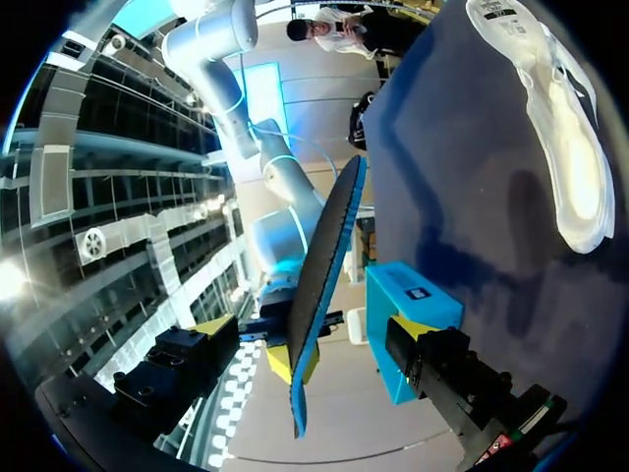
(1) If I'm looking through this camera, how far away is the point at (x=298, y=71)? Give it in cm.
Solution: Estimated at 163.9 centimeters.
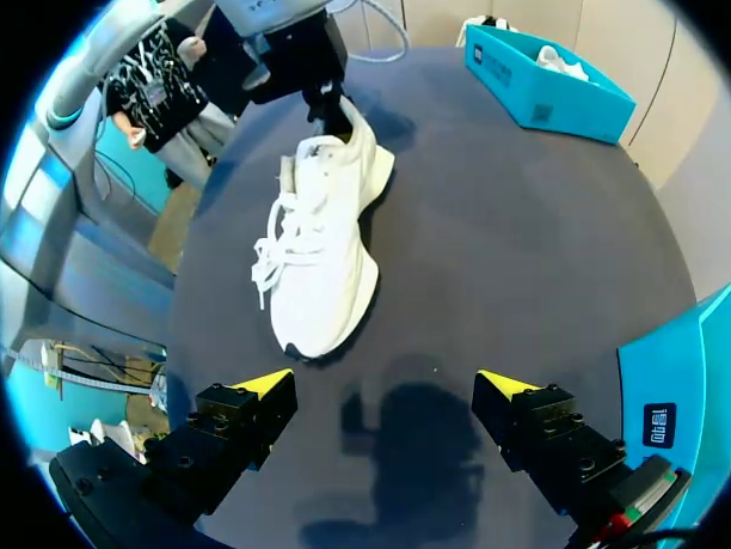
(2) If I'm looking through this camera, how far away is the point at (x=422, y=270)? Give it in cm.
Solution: Estimated at 27.3 centimeters.
